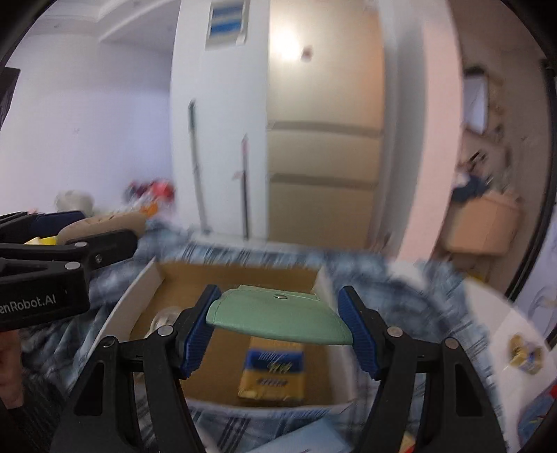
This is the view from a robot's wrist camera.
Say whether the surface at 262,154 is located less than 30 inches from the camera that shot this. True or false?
false
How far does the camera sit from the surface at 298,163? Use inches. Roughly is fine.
37 inches
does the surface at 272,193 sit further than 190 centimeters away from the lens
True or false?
false
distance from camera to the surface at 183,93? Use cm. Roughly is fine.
130 centimeters
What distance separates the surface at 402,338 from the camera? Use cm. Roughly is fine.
7 centimeters
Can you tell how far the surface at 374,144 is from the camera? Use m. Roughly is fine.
0.82 meters
